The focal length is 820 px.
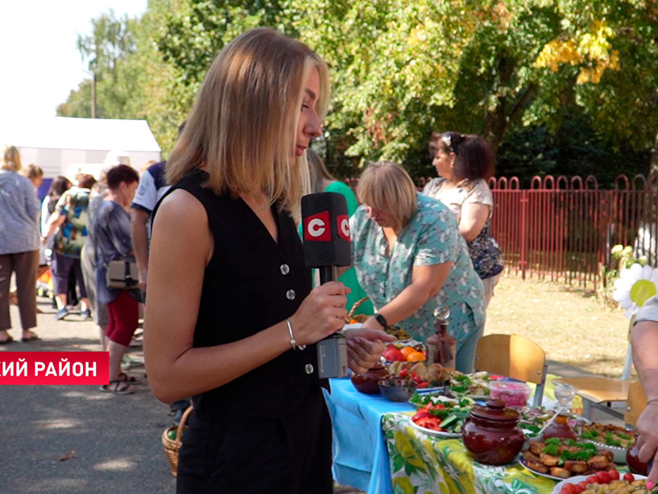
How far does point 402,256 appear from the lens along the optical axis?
4.06 metres

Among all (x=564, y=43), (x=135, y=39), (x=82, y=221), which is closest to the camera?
(x=82, y=221)

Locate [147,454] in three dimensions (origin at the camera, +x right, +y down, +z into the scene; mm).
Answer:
(-1164, 1340, 5358)

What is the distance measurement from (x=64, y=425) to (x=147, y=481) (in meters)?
1.42

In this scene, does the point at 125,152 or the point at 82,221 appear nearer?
the point at 82,221

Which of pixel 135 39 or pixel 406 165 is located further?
pixel 135 39

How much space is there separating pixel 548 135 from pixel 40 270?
13.7m

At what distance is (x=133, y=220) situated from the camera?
598cm

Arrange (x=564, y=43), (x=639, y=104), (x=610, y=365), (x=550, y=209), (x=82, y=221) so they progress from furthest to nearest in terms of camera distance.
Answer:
(x=639, y=104) > (x=550, y=209) > (x=564, y=43) > (x=82, y=221) > (x=610, y=365)

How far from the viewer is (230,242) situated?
1707 millimetres

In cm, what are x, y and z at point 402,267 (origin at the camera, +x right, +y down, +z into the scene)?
(37, 10, 407)

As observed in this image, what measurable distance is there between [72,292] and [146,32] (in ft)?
108

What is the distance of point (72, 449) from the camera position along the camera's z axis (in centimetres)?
547

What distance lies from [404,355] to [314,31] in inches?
560

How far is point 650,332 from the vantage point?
6.73 feet

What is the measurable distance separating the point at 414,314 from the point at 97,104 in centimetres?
6499

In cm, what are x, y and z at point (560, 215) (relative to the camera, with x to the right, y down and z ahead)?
(389, -53, 1353)

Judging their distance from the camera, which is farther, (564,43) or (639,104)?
(639,104)

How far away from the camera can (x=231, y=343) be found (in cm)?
171

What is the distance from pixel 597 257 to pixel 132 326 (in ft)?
26.7

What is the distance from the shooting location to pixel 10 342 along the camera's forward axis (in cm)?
851

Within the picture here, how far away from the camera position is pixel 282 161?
5.80 ft

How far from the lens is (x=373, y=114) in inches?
683
